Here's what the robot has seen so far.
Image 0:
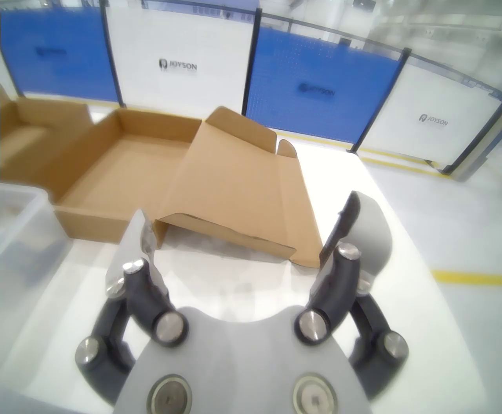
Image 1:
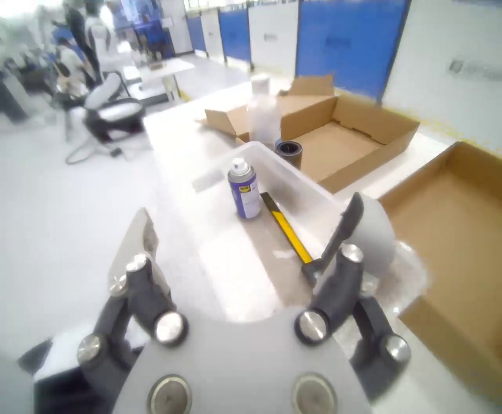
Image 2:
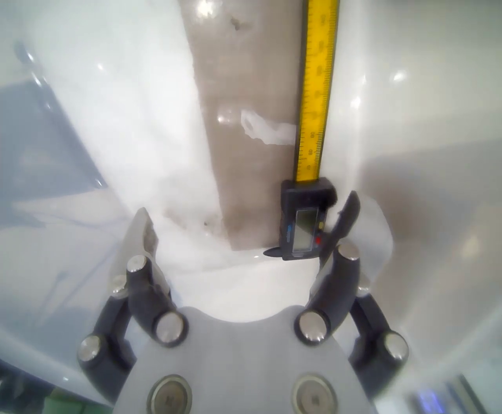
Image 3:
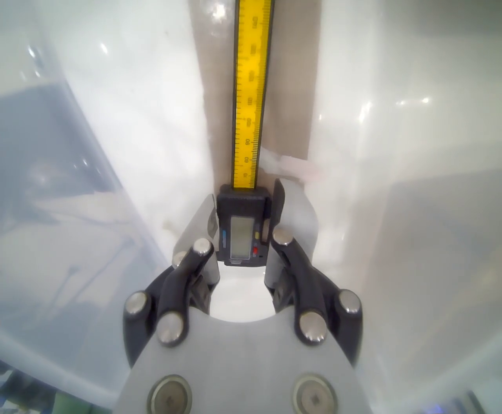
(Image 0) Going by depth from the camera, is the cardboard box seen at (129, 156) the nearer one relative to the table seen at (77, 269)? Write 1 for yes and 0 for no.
0
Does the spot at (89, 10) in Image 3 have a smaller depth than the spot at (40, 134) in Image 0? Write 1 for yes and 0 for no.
1
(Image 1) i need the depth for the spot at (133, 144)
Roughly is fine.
2181 millimetres
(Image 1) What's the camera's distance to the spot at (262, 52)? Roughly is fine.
3451 millimetres
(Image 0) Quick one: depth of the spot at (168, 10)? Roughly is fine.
1633 millimetres
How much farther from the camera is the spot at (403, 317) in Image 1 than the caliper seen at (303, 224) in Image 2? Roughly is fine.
76 millimetres
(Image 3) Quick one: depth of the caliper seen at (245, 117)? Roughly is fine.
94 millimetres
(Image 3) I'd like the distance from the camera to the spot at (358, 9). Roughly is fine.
72 millimetres
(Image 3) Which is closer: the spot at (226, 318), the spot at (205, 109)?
the spot at (205, 109)
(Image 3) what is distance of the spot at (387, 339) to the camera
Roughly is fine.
226 millimetres
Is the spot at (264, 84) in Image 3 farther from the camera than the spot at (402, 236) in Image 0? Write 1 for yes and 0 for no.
0
